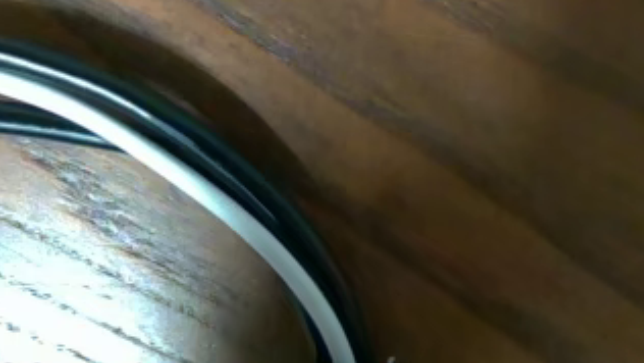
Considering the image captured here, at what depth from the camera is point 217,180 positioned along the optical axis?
8.9 cm

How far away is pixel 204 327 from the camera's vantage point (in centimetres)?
9.6

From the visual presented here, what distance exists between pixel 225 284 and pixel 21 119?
0.036 metres

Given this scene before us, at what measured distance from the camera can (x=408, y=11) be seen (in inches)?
3.56

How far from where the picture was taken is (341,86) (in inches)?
3.60

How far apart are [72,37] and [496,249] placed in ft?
0.215

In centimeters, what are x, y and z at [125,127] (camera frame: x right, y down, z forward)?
(-2.6, -0.7, 8.8)

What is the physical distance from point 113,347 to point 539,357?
0.063 meters

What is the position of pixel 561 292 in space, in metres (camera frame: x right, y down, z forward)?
(0.035, 0.016, 0.095)

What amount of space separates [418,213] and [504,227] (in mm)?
13

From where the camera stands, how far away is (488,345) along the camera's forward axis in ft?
0.315

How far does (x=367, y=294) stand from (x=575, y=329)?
0.031m

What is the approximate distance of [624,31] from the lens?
0.091 metres

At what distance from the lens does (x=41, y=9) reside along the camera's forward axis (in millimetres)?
90

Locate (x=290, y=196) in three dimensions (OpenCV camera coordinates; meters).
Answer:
(-0.004, 0.002, 0.093)

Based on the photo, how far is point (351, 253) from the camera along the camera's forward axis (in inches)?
3.71

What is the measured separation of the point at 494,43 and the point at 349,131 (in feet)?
0.076

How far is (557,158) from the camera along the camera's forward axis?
9.3 cm
